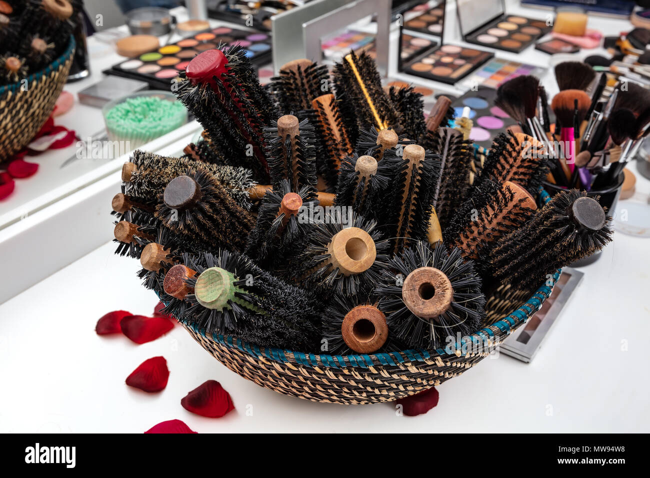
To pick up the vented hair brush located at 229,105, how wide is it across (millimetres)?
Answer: I'd estimate 53 millimetres.
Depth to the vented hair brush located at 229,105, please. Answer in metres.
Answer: Somewhere near 0.569 metres.
